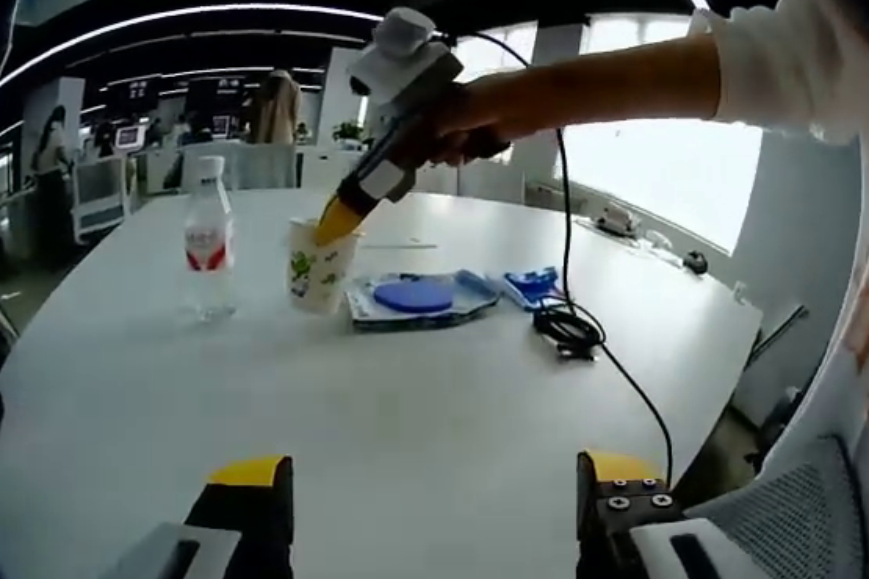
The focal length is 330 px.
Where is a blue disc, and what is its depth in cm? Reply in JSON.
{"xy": [406, 296], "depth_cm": 41.1}
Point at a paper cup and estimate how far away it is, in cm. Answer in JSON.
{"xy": [317, 268], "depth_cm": 28.1}
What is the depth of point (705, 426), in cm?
28.6
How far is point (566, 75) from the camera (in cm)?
17.7
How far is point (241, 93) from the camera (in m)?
2.31
